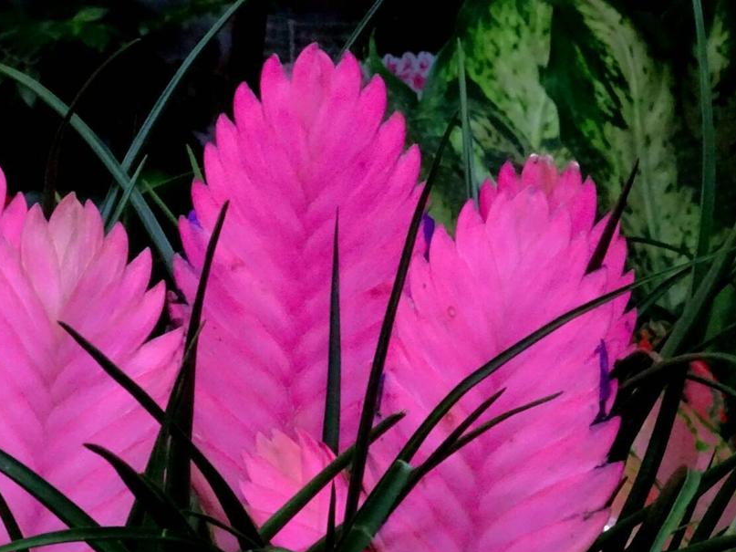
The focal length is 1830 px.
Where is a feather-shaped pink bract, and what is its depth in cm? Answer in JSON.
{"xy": [502, 467], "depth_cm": 46.1}
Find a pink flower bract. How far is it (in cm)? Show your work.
Location: (292, 249)
Opposite edges: (234, 484), (346, 56)
Size in the image = √((346 - 234)² + (484 - 56)²) = 442 px
Real size ≈ 12.1 cm
Distance from the camera = focal length × real size / size in the image = 1830 × 12.1 / 442 = 50.1 cm
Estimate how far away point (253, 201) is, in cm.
49.5
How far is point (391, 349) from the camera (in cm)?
47.9
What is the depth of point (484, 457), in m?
0.46
